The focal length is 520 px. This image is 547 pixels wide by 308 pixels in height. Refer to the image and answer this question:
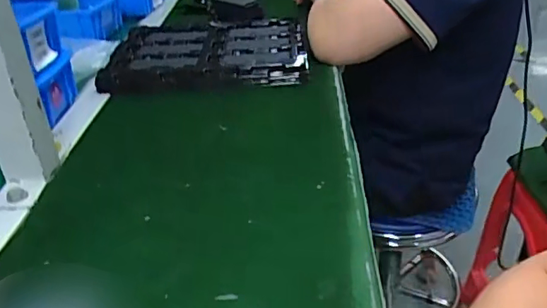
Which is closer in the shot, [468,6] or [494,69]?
[468,6]

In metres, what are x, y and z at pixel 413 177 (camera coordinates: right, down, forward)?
(0.236, 0.040, 0.878)

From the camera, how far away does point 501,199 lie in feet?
3.642

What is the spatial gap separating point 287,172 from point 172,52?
328 mm

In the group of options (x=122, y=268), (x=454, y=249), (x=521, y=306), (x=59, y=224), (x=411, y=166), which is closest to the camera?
(x=521, y=306)

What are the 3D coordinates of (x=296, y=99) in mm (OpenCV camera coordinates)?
(28, -65, 626)

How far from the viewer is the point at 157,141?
55.0cm

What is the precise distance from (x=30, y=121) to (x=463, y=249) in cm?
102.7

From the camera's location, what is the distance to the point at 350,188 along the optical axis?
0.472m

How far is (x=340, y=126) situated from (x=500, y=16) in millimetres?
351

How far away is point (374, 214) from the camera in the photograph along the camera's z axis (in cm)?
91.2

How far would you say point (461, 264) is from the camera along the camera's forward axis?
4.001ft

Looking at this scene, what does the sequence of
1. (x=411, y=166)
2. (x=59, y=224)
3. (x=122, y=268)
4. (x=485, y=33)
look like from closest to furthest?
1. (x=122, y=268)
2. (x=59, y=224)
3. (x=485, y=33)
4. (x=411, y=166)

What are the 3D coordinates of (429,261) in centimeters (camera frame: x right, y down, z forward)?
(38.6, 26.7, 129.3)

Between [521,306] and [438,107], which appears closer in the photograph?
[521,306]

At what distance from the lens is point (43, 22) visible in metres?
0.584

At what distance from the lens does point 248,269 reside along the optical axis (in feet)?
1.292

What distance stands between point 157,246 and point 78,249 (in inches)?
2.55

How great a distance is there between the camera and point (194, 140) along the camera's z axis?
54.8cm

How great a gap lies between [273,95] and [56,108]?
0.861 feet

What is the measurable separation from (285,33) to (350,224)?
41.4cm

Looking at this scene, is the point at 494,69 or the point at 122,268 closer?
the point at 122,268

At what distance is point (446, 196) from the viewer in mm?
936
